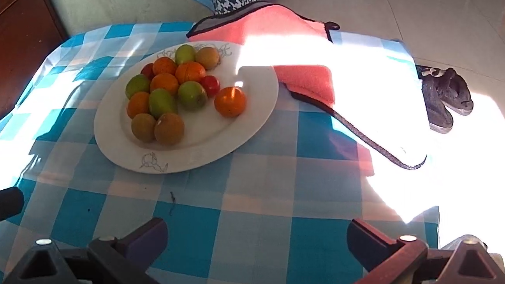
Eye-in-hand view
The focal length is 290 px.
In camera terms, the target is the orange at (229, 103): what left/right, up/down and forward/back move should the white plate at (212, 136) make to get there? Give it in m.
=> 0.016 m right, 0.031 m up, 0.002 m back
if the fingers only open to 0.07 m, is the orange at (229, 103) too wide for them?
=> no
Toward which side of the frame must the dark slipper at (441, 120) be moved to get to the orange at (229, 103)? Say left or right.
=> left
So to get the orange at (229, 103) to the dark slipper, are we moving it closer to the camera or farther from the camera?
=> farther
